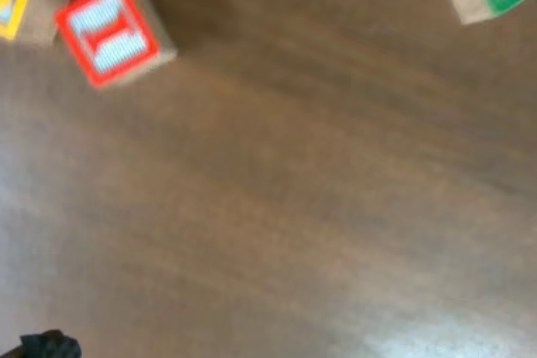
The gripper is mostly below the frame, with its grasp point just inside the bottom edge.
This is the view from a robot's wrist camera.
Q1. What would it take, sideways and vertically, for the arm to point at the red-lettered cube?
A1. left by 0.070m; up by 0.054m

Q2. Would the red-lettered cube remain out ahead of the end effector after it moves 0.06m forward?
A2. yes

